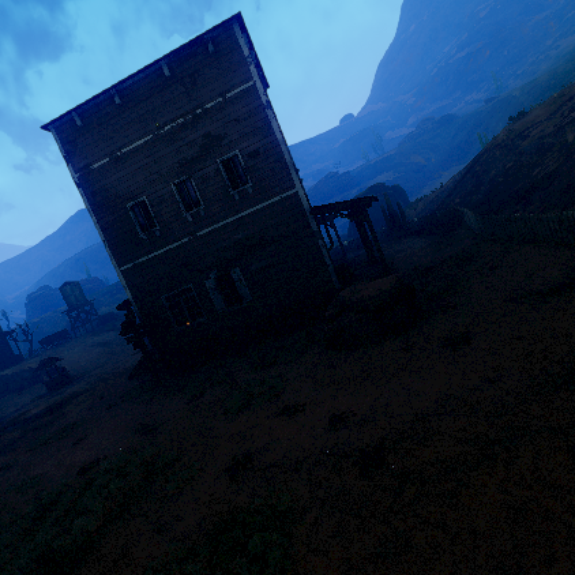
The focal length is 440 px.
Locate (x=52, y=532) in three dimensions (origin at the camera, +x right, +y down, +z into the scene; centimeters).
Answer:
(-470, 488, 794)

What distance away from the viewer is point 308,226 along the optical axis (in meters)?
16.5

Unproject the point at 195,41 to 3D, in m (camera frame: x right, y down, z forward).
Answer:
(-3.31, -8.60, 15.77)

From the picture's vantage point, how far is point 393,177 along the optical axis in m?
83.5

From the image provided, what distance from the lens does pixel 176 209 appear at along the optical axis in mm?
16778

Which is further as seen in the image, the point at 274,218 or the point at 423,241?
the point at 423,241

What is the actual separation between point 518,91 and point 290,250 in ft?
242

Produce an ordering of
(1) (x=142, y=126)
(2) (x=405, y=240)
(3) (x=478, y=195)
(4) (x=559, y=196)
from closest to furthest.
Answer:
(1) (x=142, y=126), (4) (x=559, y=196), (3) (x=478, y=195), (2) (x=405, y=240)

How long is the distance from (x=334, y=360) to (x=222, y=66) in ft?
36.8

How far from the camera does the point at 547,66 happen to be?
267 ft

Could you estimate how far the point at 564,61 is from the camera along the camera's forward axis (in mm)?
73320

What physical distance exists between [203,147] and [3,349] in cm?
4574

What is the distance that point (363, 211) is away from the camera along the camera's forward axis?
1618cm

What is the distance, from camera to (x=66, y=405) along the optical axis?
21.7 metres

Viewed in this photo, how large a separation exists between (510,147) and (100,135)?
23948 millimetres

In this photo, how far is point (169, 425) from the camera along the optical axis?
38.8 feet

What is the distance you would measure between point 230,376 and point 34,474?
681cm

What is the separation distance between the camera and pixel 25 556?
7321mm

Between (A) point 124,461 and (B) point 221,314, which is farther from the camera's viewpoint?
(B) point 221,314

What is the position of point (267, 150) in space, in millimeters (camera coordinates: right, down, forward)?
(-799, -4923, 16241)

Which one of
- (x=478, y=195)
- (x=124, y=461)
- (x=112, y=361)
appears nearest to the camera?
(x=124, y=461)

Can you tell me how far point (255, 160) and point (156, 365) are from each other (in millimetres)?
11082

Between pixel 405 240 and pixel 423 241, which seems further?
pixel 405 240
